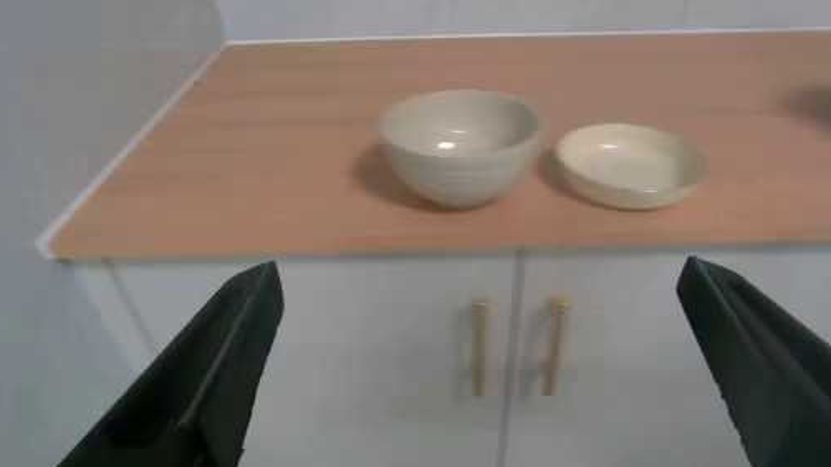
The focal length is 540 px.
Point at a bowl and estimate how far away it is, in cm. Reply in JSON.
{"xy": [462, 133], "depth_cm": 52.8}
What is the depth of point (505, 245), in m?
0.462
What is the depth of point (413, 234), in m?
0.457
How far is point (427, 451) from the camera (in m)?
0.733
